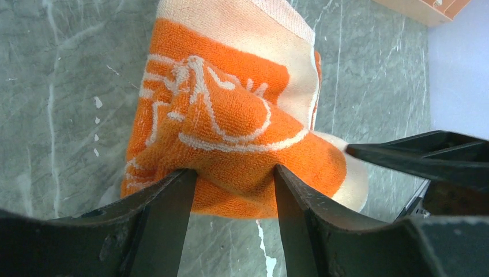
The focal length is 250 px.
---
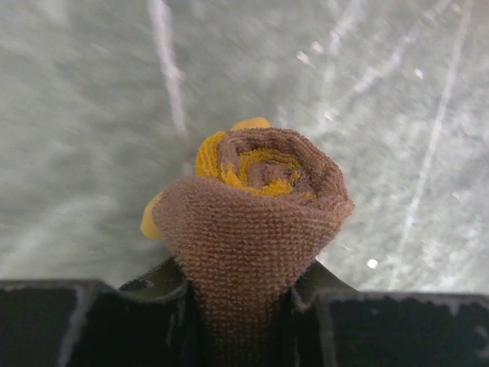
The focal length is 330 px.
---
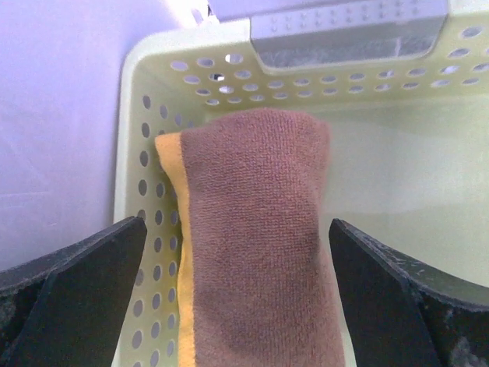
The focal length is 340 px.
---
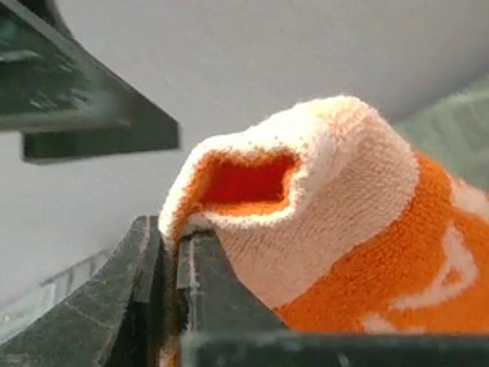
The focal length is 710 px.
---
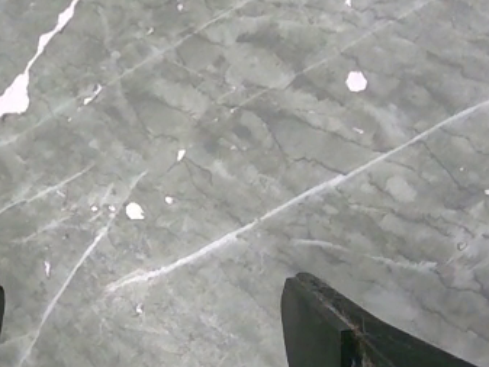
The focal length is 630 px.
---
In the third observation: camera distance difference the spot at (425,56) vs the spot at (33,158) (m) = 0.032
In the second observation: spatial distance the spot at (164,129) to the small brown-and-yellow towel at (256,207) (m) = 0.081
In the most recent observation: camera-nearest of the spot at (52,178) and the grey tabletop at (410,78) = grey tabletop at (410,78)
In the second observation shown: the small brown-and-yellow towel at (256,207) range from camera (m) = 0.081
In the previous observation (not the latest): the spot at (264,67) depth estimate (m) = 0.502
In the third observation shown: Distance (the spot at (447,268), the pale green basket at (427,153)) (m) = 0.066
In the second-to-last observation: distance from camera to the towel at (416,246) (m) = 0.157
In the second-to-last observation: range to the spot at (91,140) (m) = 0.324
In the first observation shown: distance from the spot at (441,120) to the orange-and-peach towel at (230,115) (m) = 0.732
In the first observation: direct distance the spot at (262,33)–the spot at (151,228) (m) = 0.169
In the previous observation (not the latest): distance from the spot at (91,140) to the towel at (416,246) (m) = 0.202
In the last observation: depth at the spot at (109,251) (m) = 0.245
